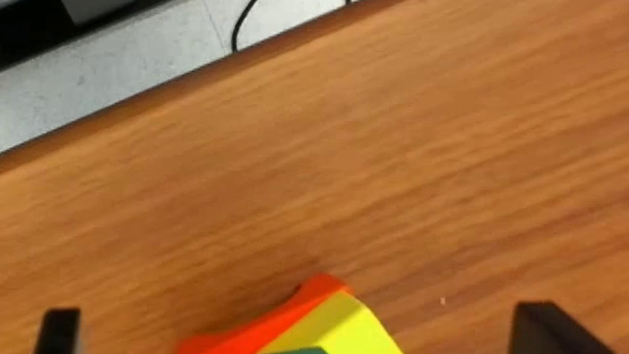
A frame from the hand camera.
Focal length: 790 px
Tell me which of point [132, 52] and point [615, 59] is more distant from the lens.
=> Point [132, 52].
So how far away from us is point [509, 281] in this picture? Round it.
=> Approximately 30 centimeters.
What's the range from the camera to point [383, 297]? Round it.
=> Approximately 29 centimeters.
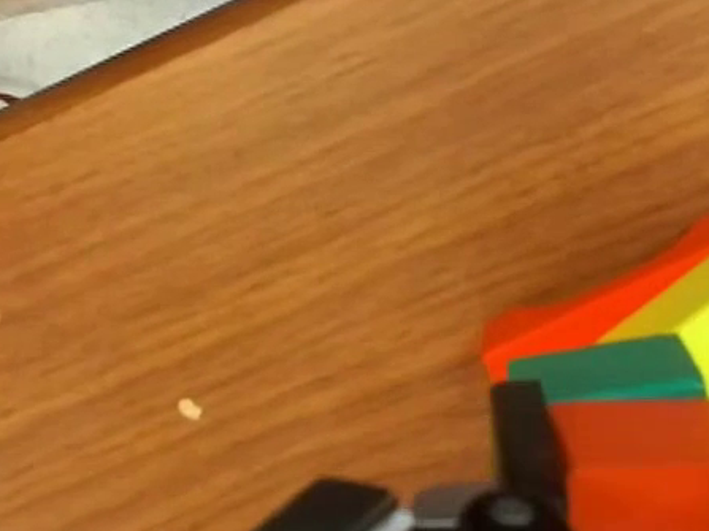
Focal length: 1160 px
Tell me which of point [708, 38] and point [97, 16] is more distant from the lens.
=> Point [97, 16].
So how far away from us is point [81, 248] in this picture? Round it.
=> Approximately 28 centimeters.
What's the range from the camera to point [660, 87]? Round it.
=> Approximately 25 centimeters.
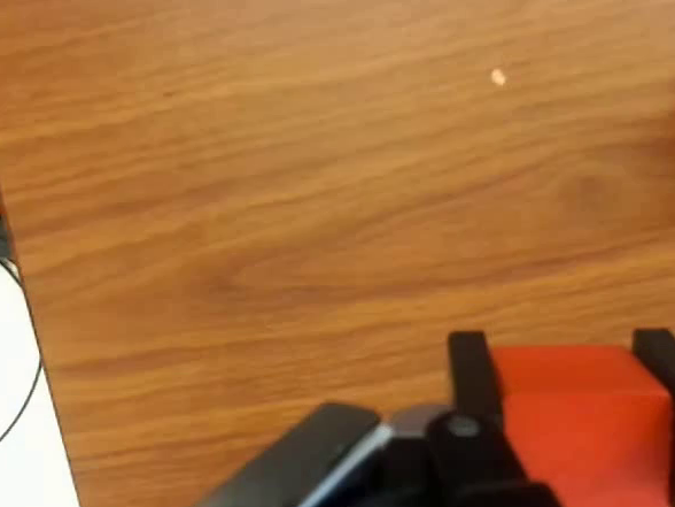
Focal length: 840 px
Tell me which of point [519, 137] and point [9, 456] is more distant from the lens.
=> Point [9, 456].
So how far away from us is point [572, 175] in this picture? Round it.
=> Approximately 29 centimeters.
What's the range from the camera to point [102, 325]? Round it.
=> Approximately 33 centimeters.
